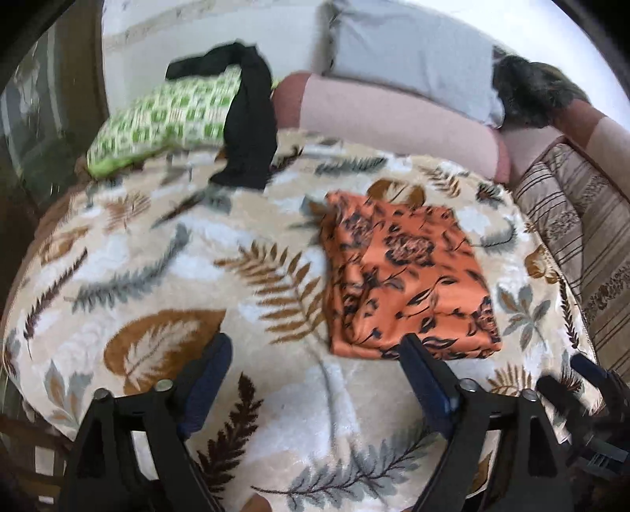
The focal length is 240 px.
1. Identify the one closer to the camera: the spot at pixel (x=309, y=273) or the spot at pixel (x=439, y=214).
the spot at pixel (x=309, y=273)
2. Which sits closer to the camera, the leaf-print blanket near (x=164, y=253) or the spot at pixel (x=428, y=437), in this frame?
the spot at pixel (x=428, y=437)
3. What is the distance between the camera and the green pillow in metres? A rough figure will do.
approximately 0.39 meters
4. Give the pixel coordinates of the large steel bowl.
large steel bowl not found
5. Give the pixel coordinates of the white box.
not in view
